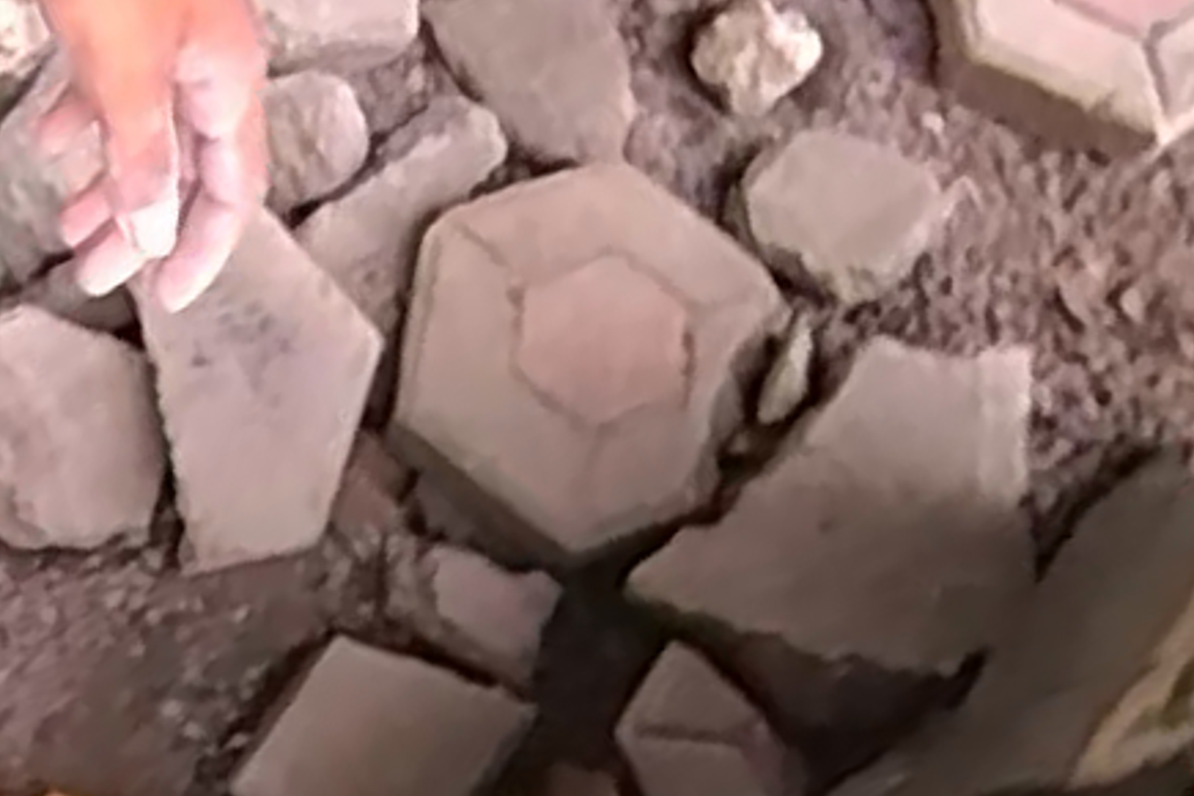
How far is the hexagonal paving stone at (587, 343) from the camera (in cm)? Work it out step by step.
Edge pixels: (587, 167), (587, 565)
Real size ≈ 21.7 cm
Size in pixels = 565 - 167 = 398 px
Focal length ≈ 1780 px
Depth = focal length · real size / size in pixels = 1780 · 21.7 / 398 = 97.1 cm
